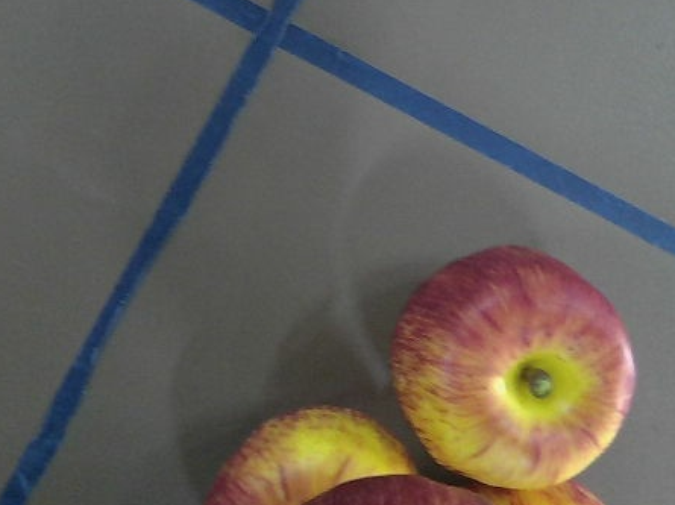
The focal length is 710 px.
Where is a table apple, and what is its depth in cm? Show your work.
Position in the image: (513, 367)
Edge pixels: (427, 285), (598, 456)
Size in pixels = √((598 - 427)² + (456 - 285)²) = 242 px
Physical size ≈ 6.8 cm
Distance = focal length × physical size / size in pixels = 710 × 6.8 / 242 = 20.0 cm
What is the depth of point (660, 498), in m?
0.267
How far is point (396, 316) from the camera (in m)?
0.256
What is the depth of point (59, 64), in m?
0.242
